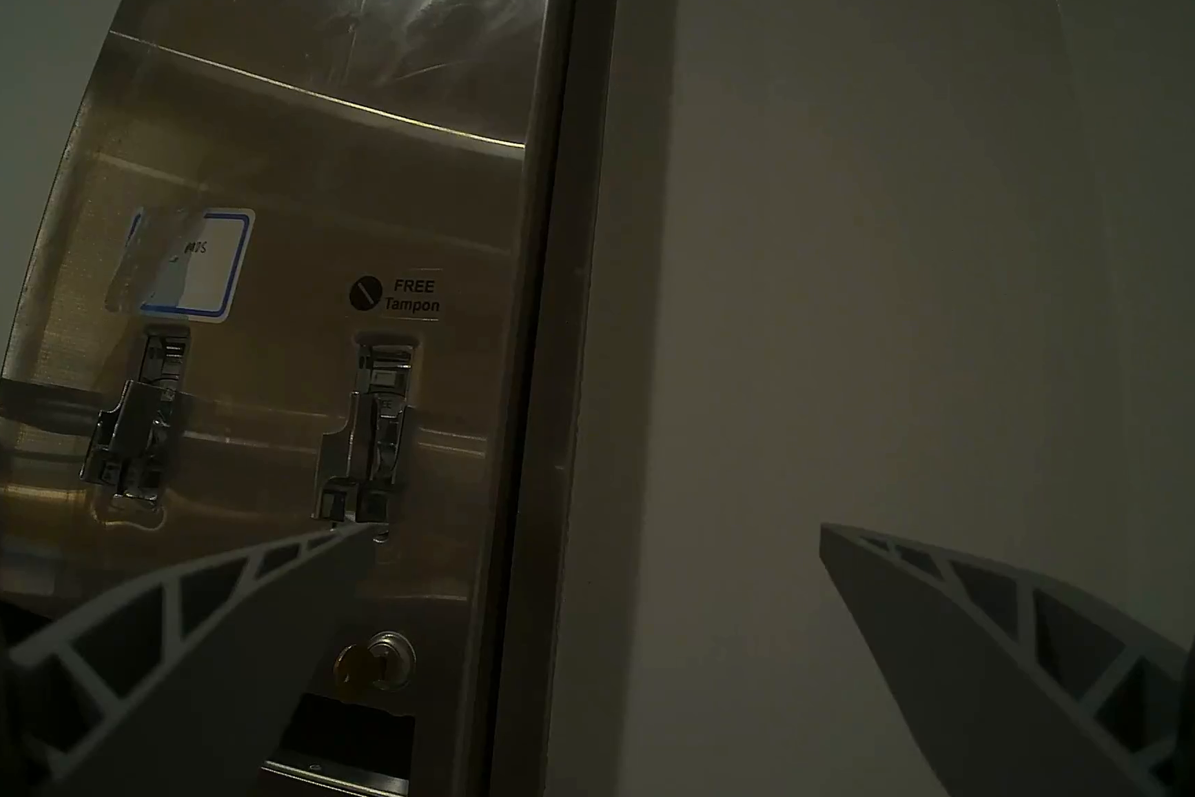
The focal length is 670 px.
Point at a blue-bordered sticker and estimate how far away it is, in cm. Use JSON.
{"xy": [196, 280], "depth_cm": 31.7}
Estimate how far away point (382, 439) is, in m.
0.279
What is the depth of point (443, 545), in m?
0.263
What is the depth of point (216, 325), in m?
0.309
